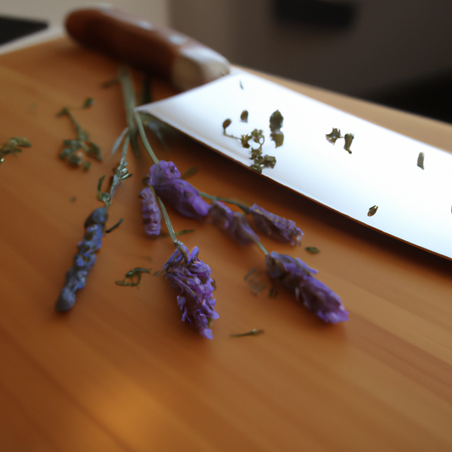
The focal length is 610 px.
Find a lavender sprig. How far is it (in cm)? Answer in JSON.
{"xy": [91, 240], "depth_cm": 24.7}
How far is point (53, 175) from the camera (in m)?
0.29
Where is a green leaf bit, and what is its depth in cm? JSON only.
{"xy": [79, 141], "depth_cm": 30.6}
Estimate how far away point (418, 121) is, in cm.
33.1
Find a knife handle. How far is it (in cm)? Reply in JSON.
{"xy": [147, 46], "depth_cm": 36.0}
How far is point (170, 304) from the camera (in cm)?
23.8
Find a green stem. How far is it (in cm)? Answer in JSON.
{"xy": [129, 106], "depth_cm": 33.1}
